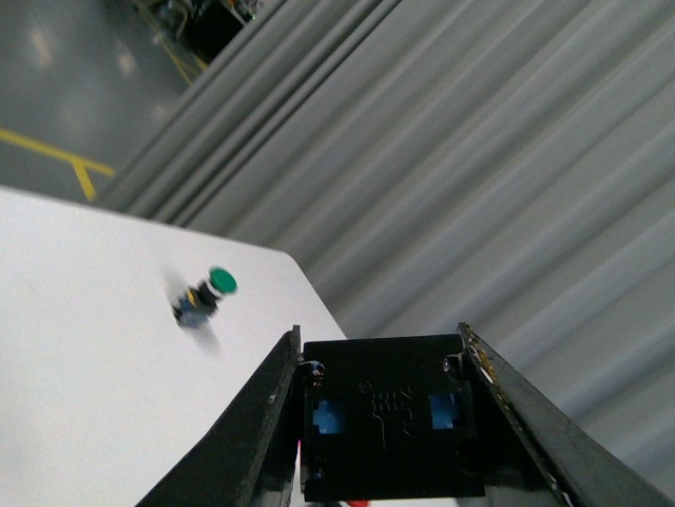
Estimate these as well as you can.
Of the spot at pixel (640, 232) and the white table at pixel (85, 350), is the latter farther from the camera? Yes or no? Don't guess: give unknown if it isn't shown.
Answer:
no
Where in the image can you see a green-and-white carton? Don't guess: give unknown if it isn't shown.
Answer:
unknown
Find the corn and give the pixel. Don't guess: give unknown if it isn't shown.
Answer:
unknown
